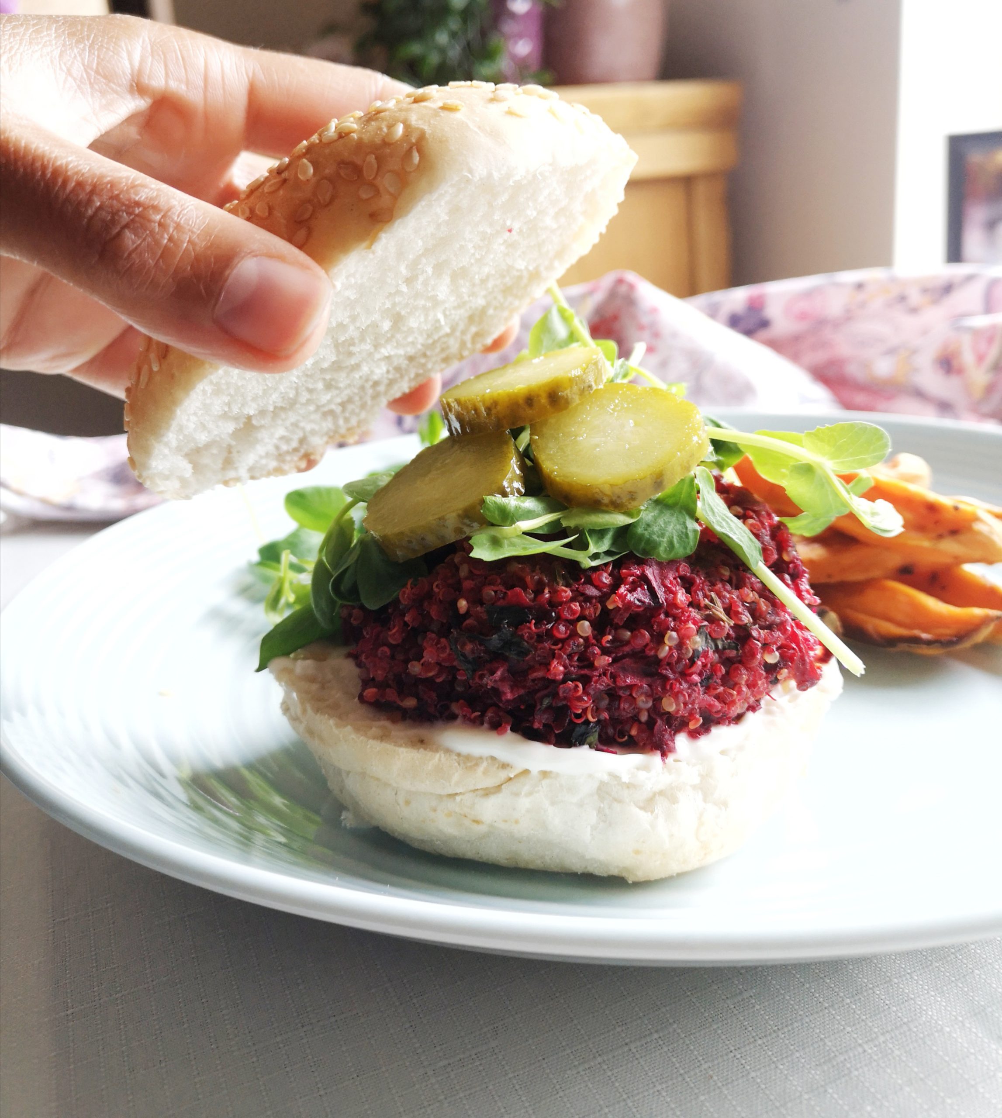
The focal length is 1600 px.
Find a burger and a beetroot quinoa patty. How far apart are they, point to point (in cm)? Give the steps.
Burger: at (513, 518), depth ≈ 28.2 cm
Beetroot quinoa patty: at (591, 641), depth ≈ 27.7 cm
Offset in the image plane ≈ 2.5 cm
Depth offset = 28.2 − 27.7 = 0.5 cm
Total distance = √(offset in the image plane² + depth offset²) = √(2.5² + 0.5²) = 2.5 cm
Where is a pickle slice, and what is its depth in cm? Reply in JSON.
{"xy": [619, 447], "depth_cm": 29.0}
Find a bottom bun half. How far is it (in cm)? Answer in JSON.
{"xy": [545, 797], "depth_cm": 27.2}
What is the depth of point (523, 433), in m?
0.306
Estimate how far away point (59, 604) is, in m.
0.364
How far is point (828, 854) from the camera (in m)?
0.286
